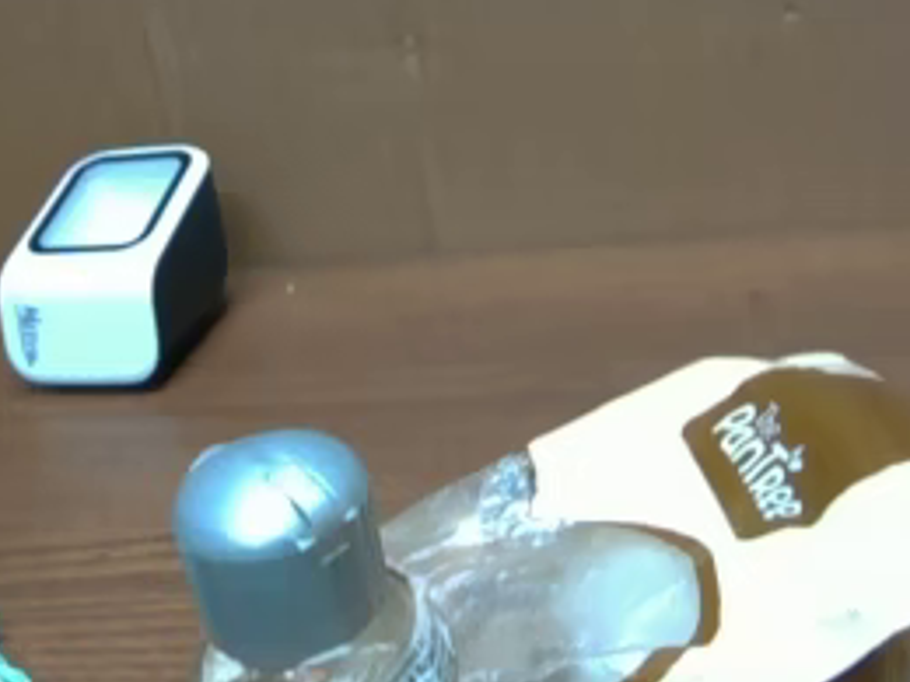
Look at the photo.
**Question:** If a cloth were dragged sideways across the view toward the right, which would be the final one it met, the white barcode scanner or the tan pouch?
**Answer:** the tan pouch

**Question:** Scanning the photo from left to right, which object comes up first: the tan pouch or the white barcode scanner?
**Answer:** the white barcode scanner

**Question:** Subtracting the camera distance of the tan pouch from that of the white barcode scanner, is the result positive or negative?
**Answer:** positive

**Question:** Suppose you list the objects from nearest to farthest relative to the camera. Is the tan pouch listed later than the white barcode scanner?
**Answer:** no

